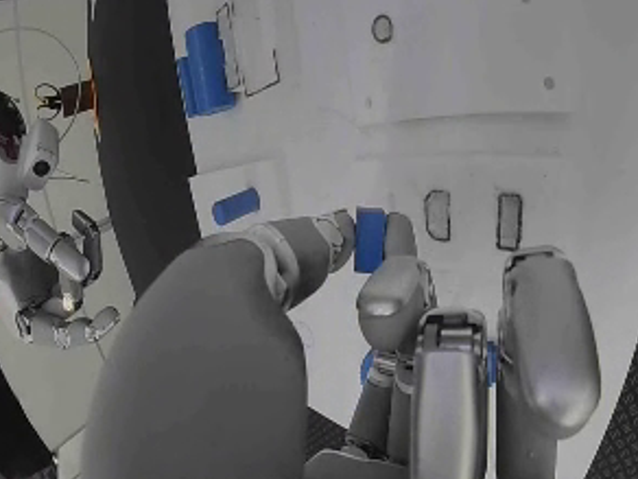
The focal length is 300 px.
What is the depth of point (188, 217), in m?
0.389
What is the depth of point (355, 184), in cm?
18.0
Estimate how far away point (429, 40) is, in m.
0.121
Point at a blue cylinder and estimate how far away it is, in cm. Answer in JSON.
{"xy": [204, 44], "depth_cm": 19.7}
